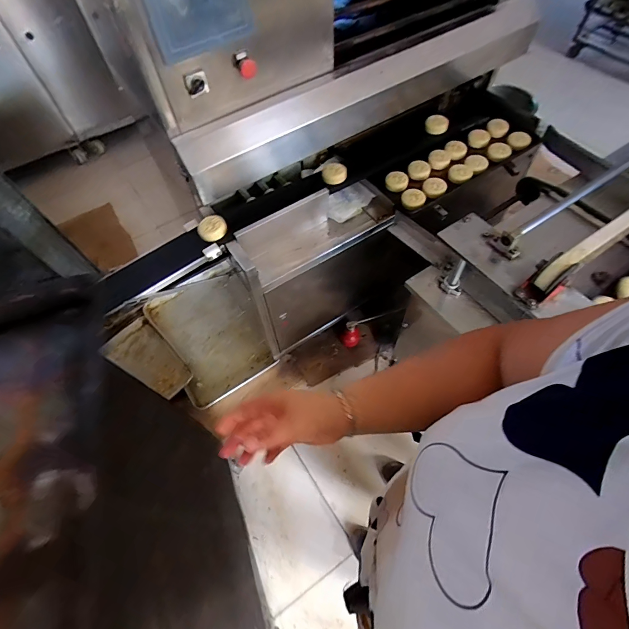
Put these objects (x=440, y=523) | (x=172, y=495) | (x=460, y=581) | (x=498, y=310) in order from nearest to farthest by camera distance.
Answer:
(x=460, y=581)
(x=440, y=523)
(x=172, y=495)
(x=498, y=310)

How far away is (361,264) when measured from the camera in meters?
1.594

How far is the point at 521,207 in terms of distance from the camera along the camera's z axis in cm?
123.7

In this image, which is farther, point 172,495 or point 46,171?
point 46,171

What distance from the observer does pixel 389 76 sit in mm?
1212

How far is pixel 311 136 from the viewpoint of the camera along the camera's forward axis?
1.275 m

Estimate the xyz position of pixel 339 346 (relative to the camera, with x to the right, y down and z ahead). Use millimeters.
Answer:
(110, 140, 1616)

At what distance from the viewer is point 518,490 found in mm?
246

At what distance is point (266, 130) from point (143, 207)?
1235 mm

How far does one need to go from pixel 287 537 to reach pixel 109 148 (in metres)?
2.366

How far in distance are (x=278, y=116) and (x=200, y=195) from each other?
0.348 meters

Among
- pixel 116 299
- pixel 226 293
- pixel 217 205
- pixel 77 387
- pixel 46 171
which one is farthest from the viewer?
pixel 46 171

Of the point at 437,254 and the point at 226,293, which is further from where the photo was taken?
the point at 226,293

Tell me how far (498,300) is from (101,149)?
7.899 ft

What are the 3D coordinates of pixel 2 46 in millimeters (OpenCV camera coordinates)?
(-1473, -1264, 1738)

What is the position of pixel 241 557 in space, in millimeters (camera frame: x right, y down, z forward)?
(-197, 655, 986)

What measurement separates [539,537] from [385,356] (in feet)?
4.533

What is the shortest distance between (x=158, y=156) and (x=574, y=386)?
160.7 centimetres

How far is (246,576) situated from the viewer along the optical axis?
978mm

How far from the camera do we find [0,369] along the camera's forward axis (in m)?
0.424

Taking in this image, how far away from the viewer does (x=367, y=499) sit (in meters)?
1.292

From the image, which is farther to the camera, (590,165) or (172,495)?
(590,165)

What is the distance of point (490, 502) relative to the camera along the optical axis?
0.260 meters
